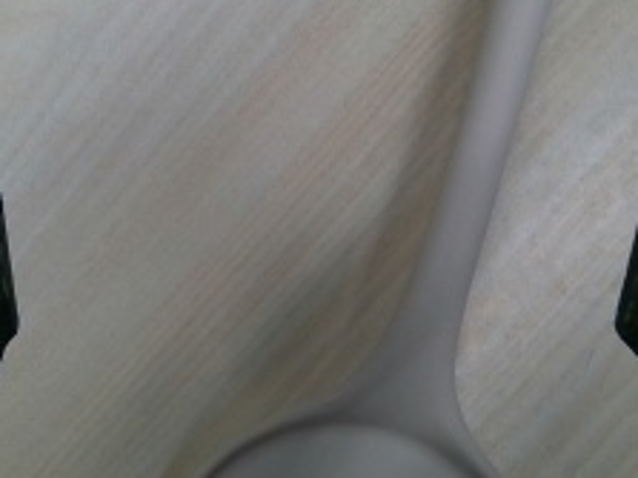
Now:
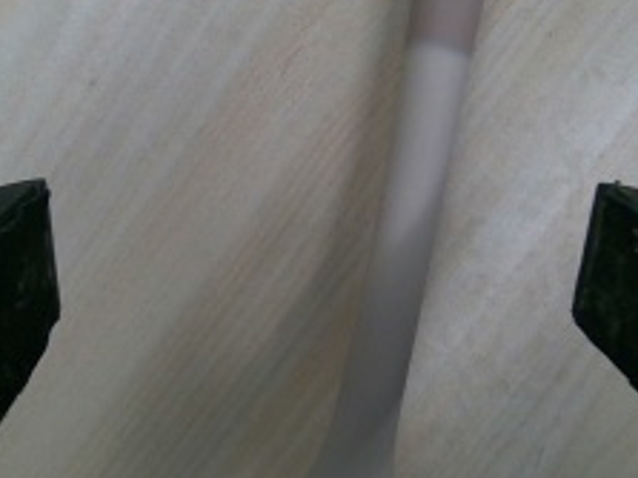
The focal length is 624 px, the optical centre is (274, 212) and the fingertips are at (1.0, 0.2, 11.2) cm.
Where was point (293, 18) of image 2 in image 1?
out of view
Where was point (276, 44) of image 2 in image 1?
out of view
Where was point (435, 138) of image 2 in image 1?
[519, 45]
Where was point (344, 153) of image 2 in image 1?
[428, 58]
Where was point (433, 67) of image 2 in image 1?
out of view
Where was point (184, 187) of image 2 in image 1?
[276, 76]
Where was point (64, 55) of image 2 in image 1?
out of view
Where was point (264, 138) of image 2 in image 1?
[354, 38]
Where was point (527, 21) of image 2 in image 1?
out of view
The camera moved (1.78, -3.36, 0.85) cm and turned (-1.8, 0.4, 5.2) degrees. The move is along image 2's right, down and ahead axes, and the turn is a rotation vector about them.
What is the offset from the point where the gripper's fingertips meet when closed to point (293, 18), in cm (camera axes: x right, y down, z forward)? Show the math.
Match in image 1: out of view, so can't triangulate
Depth ≈ 15.1 cm
Right of the camera = (x - centre x) · depth / focal length = (293 - 274) · 15.1 / 624 = 0.5 cm
Down from the camera = (y - centre y) · depth / focal length = (18 - 212) · 15.1 / 624 = -4.7 cm
From the fingertips = (right, down, depth) - fingertips = (0.5, -4.7, 15.1) - (1.0, 0.2, 11.2) = (-0.5, -4.9, 3.9) cm
Between the fingers? no
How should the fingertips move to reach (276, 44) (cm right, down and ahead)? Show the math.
Match in image 1: out of view, so can't triangulate
Depth ≈ 15.1 cm
Right of the camera = (x - centre x) · depth / focal length = (276 - 274) · 15.1 / 624 = 0.0 cm
Down from the camera = (y - centre y) · depth / focal length = (44 - 212) · 15.1 / 624 = -4.1 cm
From the fingertips = (right, down, depth) - fingertips = (0.0, -4.1, 15.1) - (1.0, 0.2, 11.2) = (-1.0, -4.3, 3.9) cm
Between the fingers? no
